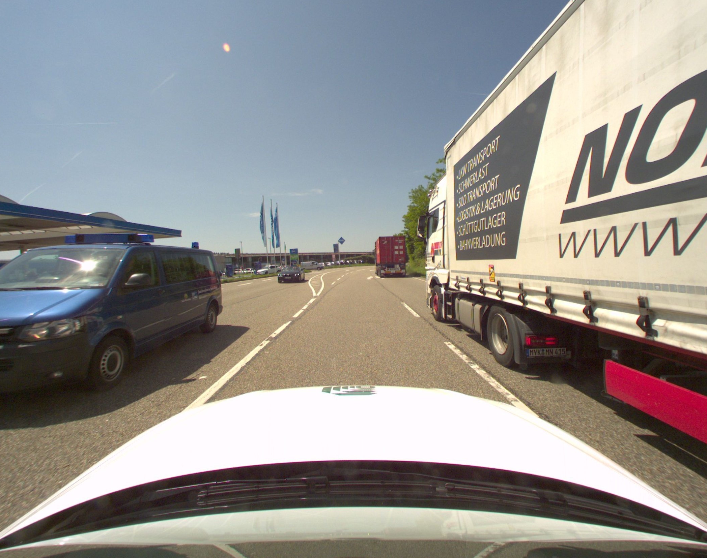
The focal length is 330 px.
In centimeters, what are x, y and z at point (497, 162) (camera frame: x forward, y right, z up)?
(449, 198, 158)

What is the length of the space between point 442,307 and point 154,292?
19.5ft

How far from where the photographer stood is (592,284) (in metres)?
2.94

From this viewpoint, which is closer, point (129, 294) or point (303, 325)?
point (129, 294)

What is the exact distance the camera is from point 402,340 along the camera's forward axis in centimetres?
645

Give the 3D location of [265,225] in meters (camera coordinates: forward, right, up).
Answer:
(40.66, -11.08, 6.65)

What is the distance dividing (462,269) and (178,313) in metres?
5.24

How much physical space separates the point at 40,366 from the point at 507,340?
19.9ft

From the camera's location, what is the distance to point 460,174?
238 inches

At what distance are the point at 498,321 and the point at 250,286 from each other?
20200 mm

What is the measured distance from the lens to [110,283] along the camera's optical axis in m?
4.63

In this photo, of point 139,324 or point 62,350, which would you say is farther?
point 139,324

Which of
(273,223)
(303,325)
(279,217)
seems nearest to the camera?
(303,325)

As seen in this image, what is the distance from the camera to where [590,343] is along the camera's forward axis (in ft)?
12.4

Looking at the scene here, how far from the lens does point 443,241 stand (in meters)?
7.67

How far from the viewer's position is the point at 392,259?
3029cm

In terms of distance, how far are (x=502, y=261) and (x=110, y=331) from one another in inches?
207

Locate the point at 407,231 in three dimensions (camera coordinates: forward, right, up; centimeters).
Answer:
(5665, 937, 814)

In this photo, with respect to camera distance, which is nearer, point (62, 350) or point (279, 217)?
point (62, 350)

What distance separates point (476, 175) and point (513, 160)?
137cm

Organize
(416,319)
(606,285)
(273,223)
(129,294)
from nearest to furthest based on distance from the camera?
(606,285) → (129,294) → (416,319) → (273,223)

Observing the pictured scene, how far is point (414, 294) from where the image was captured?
15.6 m

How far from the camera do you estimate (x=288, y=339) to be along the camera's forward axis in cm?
657
